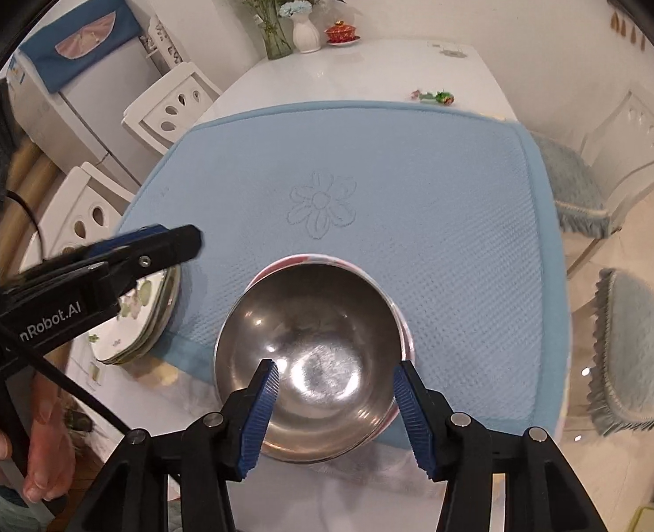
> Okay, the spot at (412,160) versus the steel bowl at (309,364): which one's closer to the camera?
steel bowl at (309,364)
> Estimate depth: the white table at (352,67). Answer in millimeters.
558
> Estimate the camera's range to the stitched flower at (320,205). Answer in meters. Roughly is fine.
0.32
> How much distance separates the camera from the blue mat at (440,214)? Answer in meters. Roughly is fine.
0.28
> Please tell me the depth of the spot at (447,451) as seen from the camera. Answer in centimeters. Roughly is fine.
6
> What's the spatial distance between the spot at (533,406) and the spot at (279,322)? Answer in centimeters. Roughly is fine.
22
